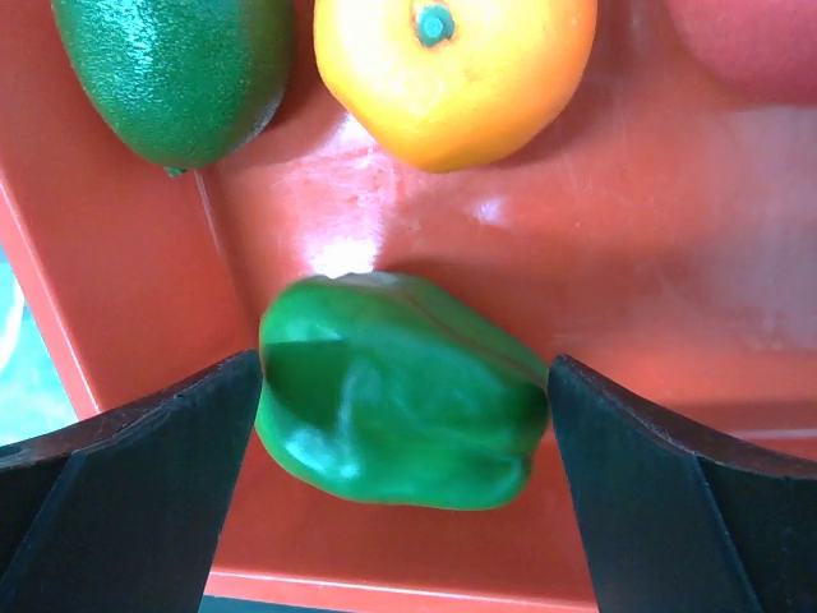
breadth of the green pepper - 0.08 meters
